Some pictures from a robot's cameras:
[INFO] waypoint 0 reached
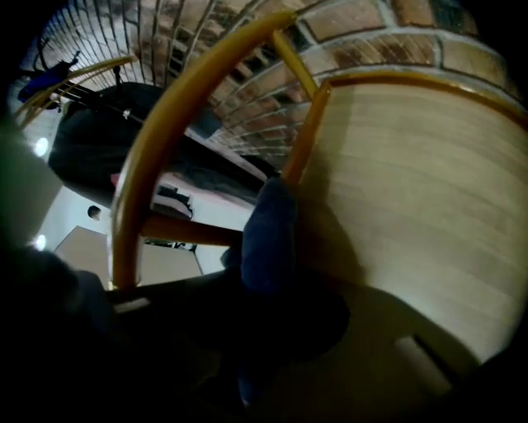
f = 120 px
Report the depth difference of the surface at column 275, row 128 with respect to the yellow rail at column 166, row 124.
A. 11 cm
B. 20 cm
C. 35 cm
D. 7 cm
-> C
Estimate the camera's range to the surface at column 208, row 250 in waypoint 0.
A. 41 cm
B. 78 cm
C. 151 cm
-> C
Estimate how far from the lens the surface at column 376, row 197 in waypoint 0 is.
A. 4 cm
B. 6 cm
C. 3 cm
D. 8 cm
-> D
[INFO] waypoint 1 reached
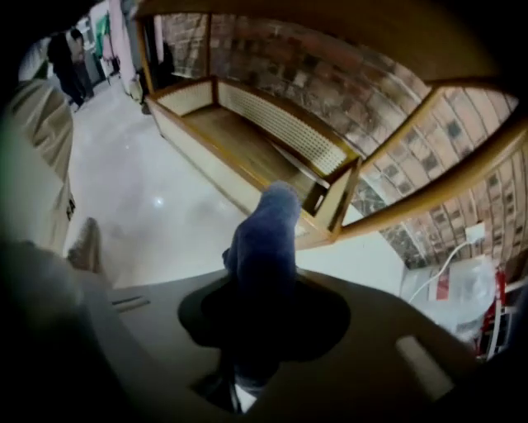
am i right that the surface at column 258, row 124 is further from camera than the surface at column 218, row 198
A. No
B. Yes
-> B
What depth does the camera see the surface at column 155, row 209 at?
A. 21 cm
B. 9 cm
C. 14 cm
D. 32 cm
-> D
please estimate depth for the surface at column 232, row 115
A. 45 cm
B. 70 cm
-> A
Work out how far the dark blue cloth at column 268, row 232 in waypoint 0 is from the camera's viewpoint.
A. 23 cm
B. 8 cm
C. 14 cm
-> B
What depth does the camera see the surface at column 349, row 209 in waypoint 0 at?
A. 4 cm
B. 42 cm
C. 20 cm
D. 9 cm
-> D
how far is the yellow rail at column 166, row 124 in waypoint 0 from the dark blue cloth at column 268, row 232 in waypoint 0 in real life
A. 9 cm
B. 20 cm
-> A
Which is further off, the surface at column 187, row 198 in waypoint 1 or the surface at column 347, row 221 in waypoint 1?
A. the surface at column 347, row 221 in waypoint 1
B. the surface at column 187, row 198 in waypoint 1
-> A
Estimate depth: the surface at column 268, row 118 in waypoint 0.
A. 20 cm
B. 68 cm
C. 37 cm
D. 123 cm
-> C
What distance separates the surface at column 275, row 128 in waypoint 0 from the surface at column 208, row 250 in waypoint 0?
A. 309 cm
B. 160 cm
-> B
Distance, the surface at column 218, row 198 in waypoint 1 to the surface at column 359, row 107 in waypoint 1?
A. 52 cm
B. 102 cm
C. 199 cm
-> A
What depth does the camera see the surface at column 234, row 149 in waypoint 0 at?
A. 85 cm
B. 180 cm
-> A
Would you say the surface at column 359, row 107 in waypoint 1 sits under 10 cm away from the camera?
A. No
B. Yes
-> A
